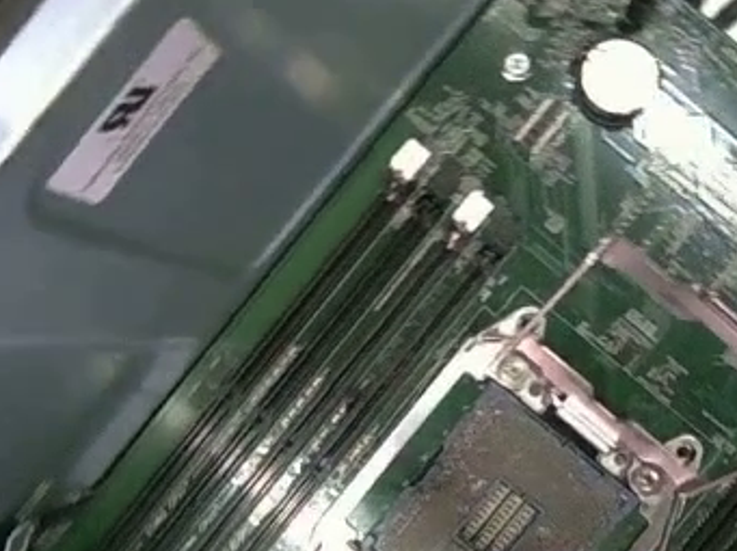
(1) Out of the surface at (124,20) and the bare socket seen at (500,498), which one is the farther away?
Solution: The bare socket seen at (500,498), it's more distant.
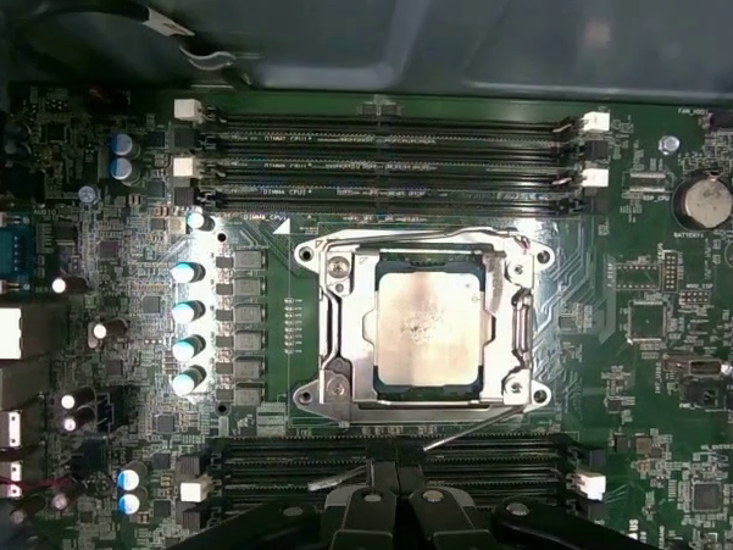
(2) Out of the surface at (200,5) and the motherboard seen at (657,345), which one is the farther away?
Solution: The motherboard seen at (657,345), it's more distant.
